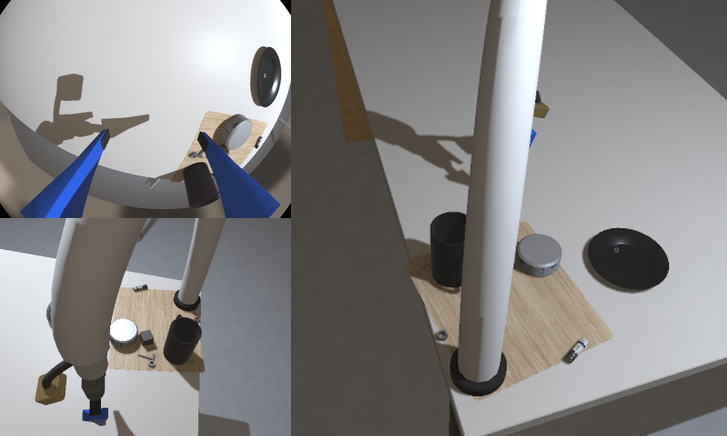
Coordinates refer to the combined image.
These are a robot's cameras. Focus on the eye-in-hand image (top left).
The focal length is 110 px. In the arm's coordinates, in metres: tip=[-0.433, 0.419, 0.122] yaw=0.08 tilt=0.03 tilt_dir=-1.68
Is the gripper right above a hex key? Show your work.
Hex key: at (200, 153)
Where the gripper would land: (153, 105)
Gap right in the picture ≈ 0.126 m
Gap up in the picture ≈ -0.121 m
Picture right, in the arm's axes = (cos(yaw), sin(yaw)) = (cos(0.08), sin(0.08)) = (0.997, 0.080)
Picture up, in the arm's axes = (-sin(yaw), cos(yaw)) = (-0.080, 0.997)
Move = gap right · picture right + gap up · picture up = 0.126 · (0.997, 0.080) + (-0.121) · (-0.080, 0.997) = (0.135, -0.111) m
New position = tip + move = (-0.433, 0.419) + (0.135, -0.111) = (-0.298, 0.308) m
Distance to move = √(0.135² + (-0.111)²) = 0.175 m
Lined up (within 0.02 m)? 0.175 ≥ 0.02, so no
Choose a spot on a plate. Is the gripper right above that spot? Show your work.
Plate: at (262, 87)
Where the gripper would land: (153, 105)
Gap right in the picture ≈ 0.278 m
Gap up in the picture ≈ 0.065 m
Picture right, in the arm's axes = (cos(yaw), sin(yaw)) = (cos(0.08), sin(0.08)) = (0.997, 0.080)
Picture up, in the arm's axes = (-sin(yaw), cos(yaw)) = (-0.080, 0.997)
Move = gap right · picture right + gap up · picture up = 0.278 · (0.997, 0.080) + 0.065 · (-0.080, 0.997) = (0.272, 0.087) m
New position = tip + move = (-0.433, 0.419) + (0.272, 0.087) = (-0.161, 0.506) m
Distance to move = √(0.272² + 0.087²) = 0.286 m
Lined up (within 0.02 m)? 0.286 ≥ 0.02, so no
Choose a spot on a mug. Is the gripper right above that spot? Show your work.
Mug: at (199, 185)
Where the gripper would land: (153, 105)
Gap right in the picture ≈ 0.122 m
Gap up in the picture ≈ -0.169 m
Picture right, in the arm's axes = (cos(yaw), sin(yaw)) = (cos(0.08), sin(0.08)) = (0.997, 0.080)
Picture up, in the arm's axes = (-sin(yaw), cos(yaw)) = (-0.080, 0.997)
Move = gap right · picture right + gap up · picture up = 0.122 · (0.997, 0.080) + (-0.169) · (-0.080, 0.997) = (0.135, -0.159) m
New position = tip + move = (-0.433, 0.419) + (0.135, -0.159) = (-0.298, 0.260) m
Distance to move = √(0.135² + (-0.159)²) = 0.209 m
Lined up (within 0.02 m)? 0.209 ≥ 0.02, so no
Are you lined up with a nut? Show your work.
Nut: at (193, 156)
Where the gripper would land: (153, 105)
Gap right in the picture ≈ 0.111 m
Gap up in the picture ≈ -0.131 m
Picture right, in the arm's axes = (cos(yaw), sin(yaw)) = (cos(0.08), sin(0.08)) = (0.997, 0.080)
Picture up, in the arm's axes = (-sin(yaw), cos(yaw)) = (-0.080, 0.997)
Move = gap right · picture right + gap up · picture up = 0.111 · (0.997, 0.080) + (-0.131) · (-0.080, 0.997) = (0.121, -0.122) m
New position = tip + move = (-0.433, 0.419) + (0.121, -0.122) = (-0.312, 0.297) m
Distance to move = √(0.121² + (-0.122)²) = 0.172 m
Lined up (within 0.02 m)? 0.172 ≥ 0.02, so no
